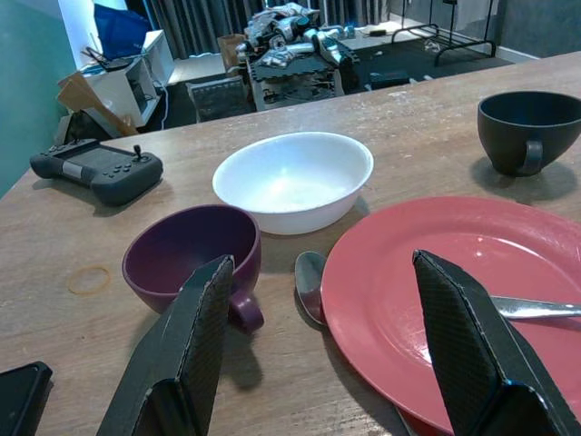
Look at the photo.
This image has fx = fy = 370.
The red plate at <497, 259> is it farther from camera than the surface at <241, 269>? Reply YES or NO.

YES.

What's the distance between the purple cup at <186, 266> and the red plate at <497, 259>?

I get 24.8 cm.

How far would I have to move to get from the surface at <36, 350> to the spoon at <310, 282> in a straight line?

They're about 22.2 cm apart.

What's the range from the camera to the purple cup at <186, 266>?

Roughly 30.0 cm.

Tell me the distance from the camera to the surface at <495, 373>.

Close to 6.7 cm.

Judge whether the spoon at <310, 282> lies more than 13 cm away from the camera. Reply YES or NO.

YES.

